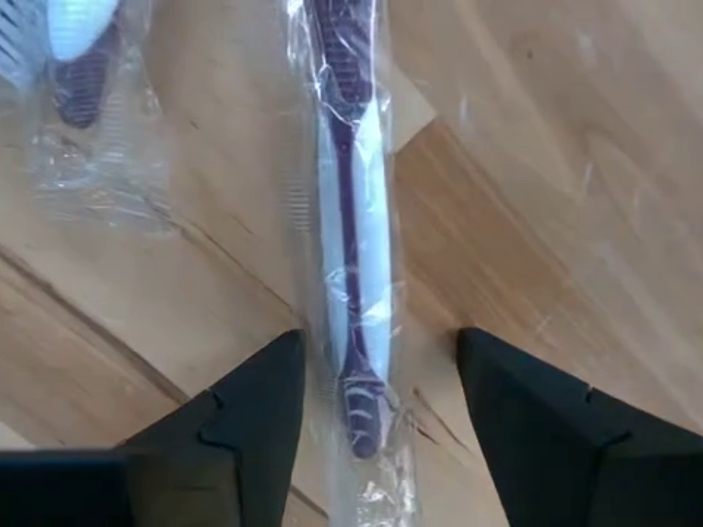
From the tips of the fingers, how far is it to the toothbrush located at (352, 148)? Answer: ~48 millimeters
